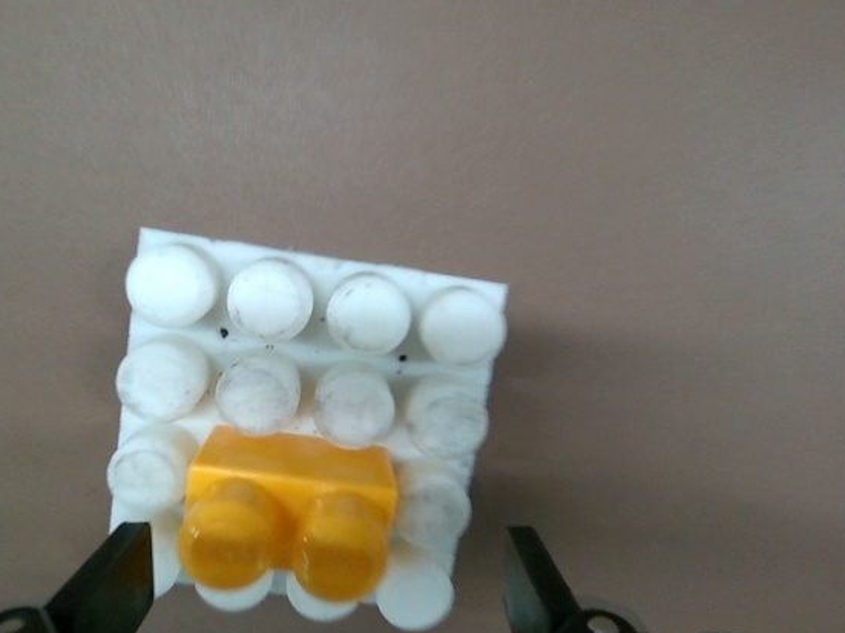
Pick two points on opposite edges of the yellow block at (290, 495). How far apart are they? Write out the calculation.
True size ~ 4.2 cm
Opposite edges: (282, 567), (297, 436)
Size in the image = sqrt((297 - 282)**2 + (567 - 436)**2) = 132 px
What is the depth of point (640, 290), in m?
0.217
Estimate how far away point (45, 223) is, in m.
0.201
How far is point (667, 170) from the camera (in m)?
0.211
